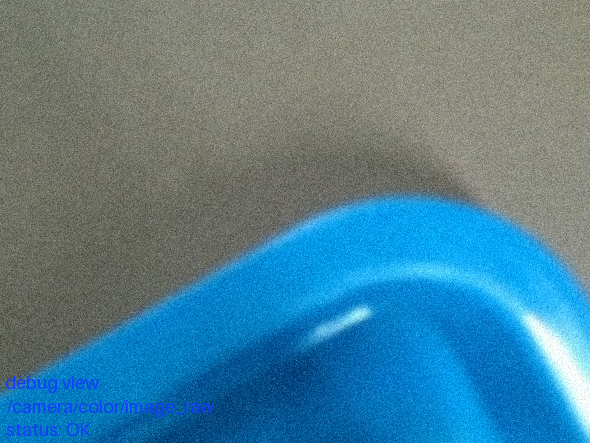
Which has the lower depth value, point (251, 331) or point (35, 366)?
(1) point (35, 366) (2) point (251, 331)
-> 2
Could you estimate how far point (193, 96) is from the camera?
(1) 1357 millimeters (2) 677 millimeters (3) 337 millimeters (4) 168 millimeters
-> 4
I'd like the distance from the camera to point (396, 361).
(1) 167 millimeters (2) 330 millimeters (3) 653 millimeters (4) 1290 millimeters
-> 1
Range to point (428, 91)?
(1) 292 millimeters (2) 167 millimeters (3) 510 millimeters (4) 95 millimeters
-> 2
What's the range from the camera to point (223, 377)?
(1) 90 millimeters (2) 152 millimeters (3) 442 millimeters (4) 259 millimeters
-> 2
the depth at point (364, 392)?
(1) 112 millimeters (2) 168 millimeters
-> 2
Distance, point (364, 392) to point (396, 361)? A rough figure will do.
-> 9 millimeters
